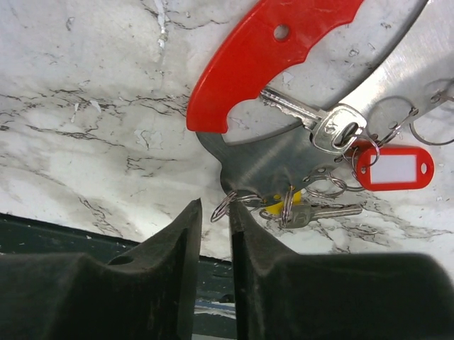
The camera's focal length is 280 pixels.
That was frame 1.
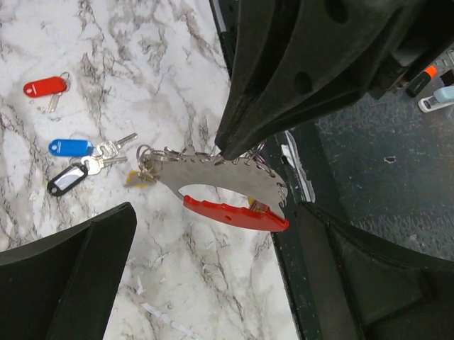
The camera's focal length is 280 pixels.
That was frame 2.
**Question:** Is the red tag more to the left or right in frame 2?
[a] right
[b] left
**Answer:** b

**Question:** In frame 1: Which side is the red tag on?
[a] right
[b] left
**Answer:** a

